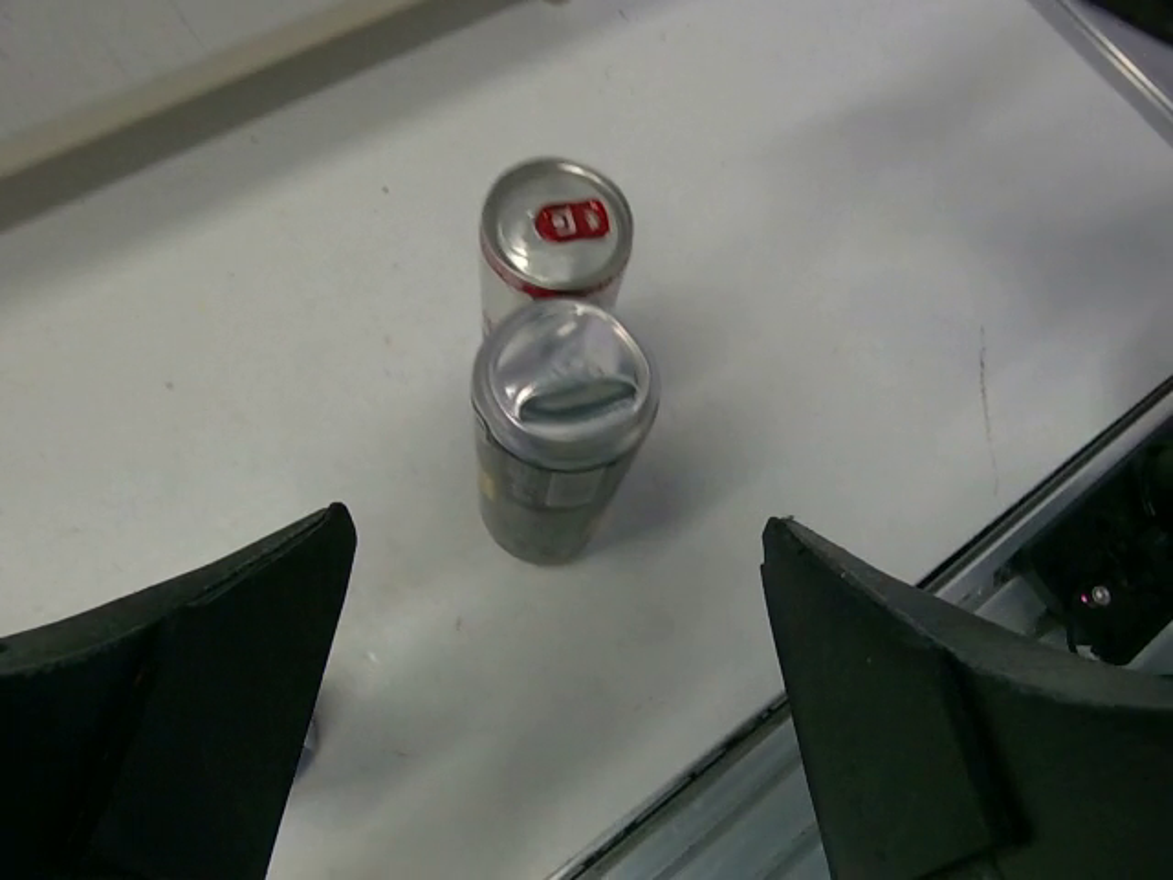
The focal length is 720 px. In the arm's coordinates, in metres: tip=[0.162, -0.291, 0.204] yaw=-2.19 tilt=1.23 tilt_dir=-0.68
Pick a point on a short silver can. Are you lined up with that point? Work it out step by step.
Short silver can: at (556, 239)
Where the gripper would land, going straight down: (506, 623)
Offset right in the image ≈ 0.003 m
Offset up in the image ≈ 0.111 m
Image right, in the arm's axes = (cos(yaw), sin(yaw)) = (cos(-2.19), sin(-2.19)) = (-0.580, -0.814)
Image up, in the arm's axes = (-sin(yaw), cos(yaw)) = (0.814, -0.580)
Move = offset right × image right + offset up × image up = 0.003 × (-0.580, -0.814) + 0.111 × (0.814, -0.580) = (0.089, -0.067) m
New position = tip + move = (0.162, -0.291) + (0.089, -0.067) = (0.251, -0.358) m
Distance to move = √(0.089² + (-0.067)²) = 0.111 m
Lined up (within 0.02 m)? 0.111 ≥ 0.02, so no
